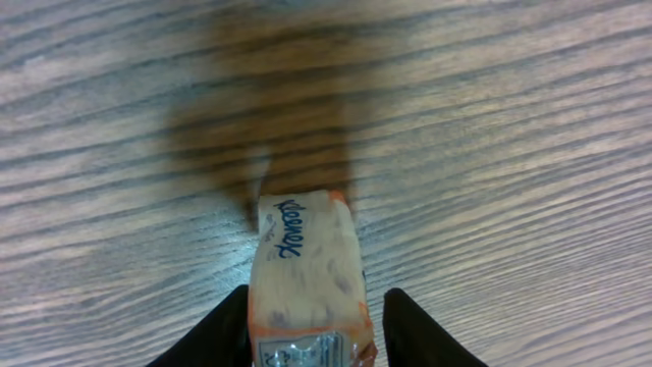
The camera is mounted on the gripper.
does the beige snack pouch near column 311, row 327 fall within 5 cm of gripper tips
yep
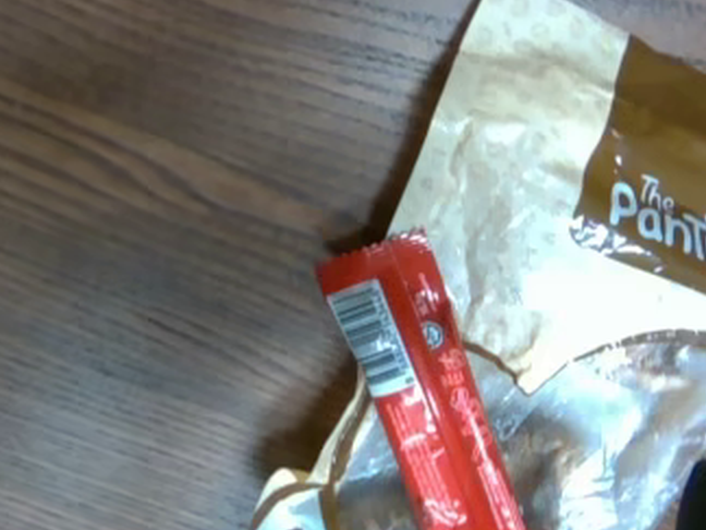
does the beige snack pouch fall within 9.5 cm of gripper tips
nope
